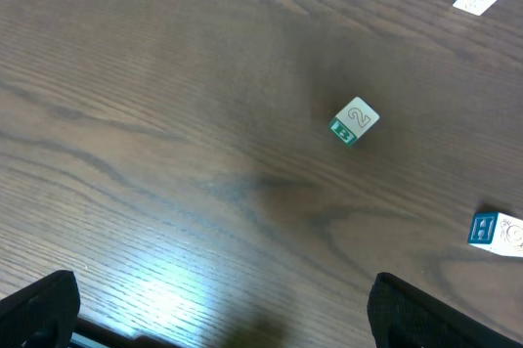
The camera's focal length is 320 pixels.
Estimate how far from the lens the blue-sided block is. (Unit: cm) Round it. Answer in JSON. Answer: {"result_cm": 29}
What left-right shift would put the TCP in line with the blue-sided block in cm? Round it. Answer in JSON. Count right as positive. Answer: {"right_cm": 24}
